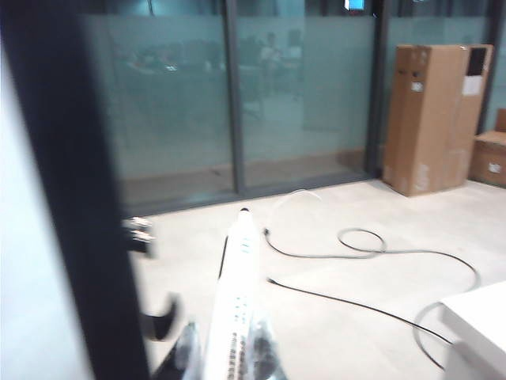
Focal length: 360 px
Q1. Confirm or deny: the tall brown cardboard box is wider than 30 cm. Return JSON.
A1. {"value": true}

Q2. Can you estimate how long the tall brown cardboard box is? (Unit: cm) Return JSON.
A2. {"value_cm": 100}

Q3. Please compute the straight-line distance between the smaller carton at pixel (x=490, y=158) and the tall brown cardboard box at pixel (x=432, y=112). (Unit: cm) Return JSON.
A3. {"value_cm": 72}

